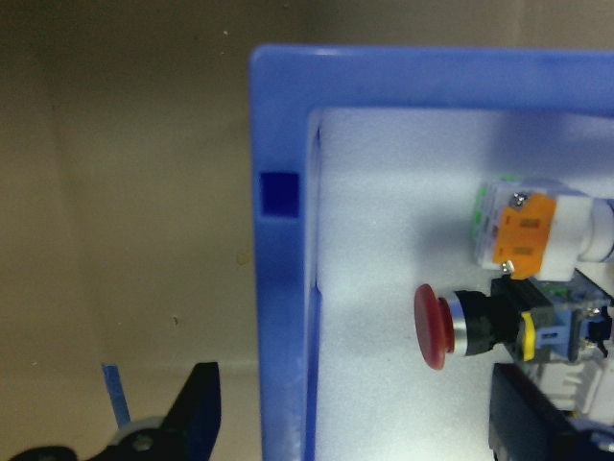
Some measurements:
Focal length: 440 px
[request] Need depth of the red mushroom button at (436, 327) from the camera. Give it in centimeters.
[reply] Close to 18.9 centimeters.
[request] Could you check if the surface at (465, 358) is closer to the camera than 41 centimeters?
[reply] Yep.
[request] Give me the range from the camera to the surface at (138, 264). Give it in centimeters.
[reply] 25.3 centimeters.
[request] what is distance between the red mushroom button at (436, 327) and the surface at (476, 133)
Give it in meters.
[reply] The distance is about 0.088 meters.
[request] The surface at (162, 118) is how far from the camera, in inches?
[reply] Roughly 8.9 inches from the viewpoint.
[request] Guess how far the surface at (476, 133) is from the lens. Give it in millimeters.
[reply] I'd estimate 198 millimeters.
